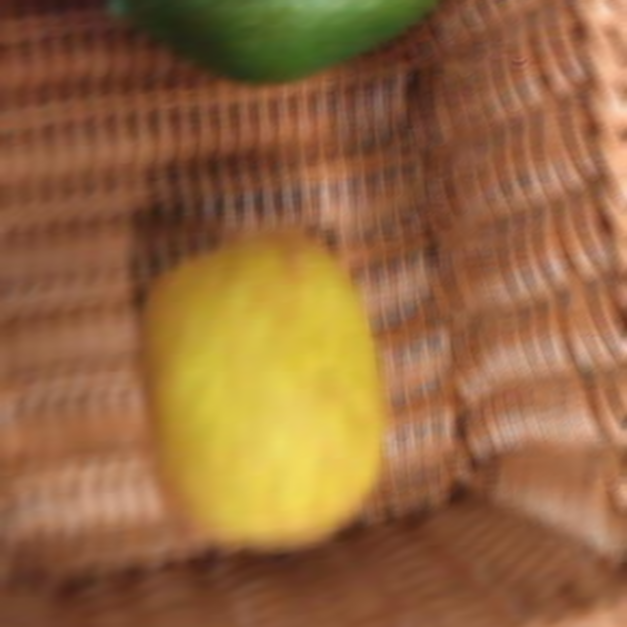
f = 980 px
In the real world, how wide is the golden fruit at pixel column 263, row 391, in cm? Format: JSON {"answer_cm": 5.3}
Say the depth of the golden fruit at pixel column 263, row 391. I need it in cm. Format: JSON {"answer_cm": 21.3}
